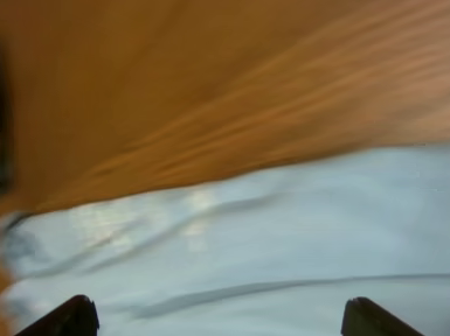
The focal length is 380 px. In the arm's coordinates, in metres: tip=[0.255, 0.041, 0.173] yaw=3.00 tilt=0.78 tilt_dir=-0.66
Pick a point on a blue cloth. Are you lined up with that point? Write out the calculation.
Blue cloth: at (444, 230)
Going straight down, the gripper lands at: (413, 221)
Error right in the picture ~ 0.017 m
Error up in the picture ~ -0.004 m
Picture right, in the arm's axes = (cos(yaw), sin(yaw)) = (cos(3.00), sin(3.00)) = (-0.990, 0.141)
Picture up, in the arm's axes = (-sin(yaw), cos(yaw)) = (-0.141, -0.990)
Move = error right * picture right + error up * picture up = 0.017 * (-0.990, 0.141) + (-0.004) * (-0.141, -0.990) = (-0.016, 0.006) m
Goal = tip + move = (0.255, 0.041) + (-0.016, 0.006) = (0.239, 0.047) m
Distance to move = sqrt((-0.016)**2 + 0.006**2) = 0.017 m
Lined up (within 0.02 m)? 0.017 < 0.02, so yes
